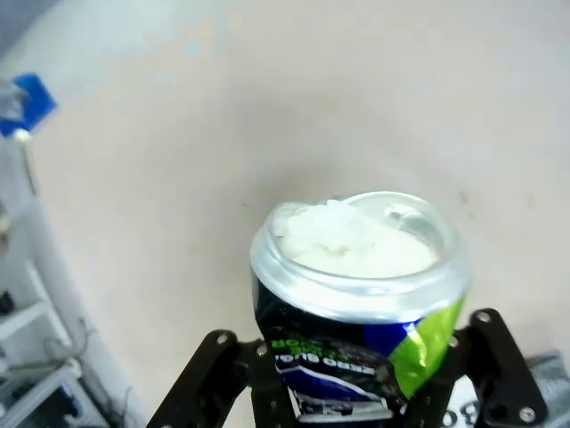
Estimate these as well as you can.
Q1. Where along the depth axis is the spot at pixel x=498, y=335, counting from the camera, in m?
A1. 0.089 metres

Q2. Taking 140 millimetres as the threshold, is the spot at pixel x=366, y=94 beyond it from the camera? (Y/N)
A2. Y

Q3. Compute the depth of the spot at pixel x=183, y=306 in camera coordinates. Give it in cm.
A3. 24.6 centimetres

